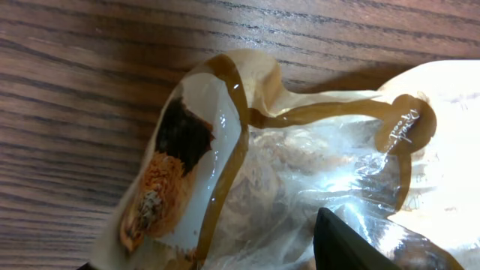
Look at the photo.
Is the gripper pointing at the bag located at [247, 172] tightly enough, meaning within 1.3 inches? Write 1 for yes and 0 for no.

1

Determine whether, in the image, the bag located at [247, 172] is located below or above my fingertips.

above

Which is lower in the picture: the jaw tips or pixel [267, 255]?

pixel [267, 255]

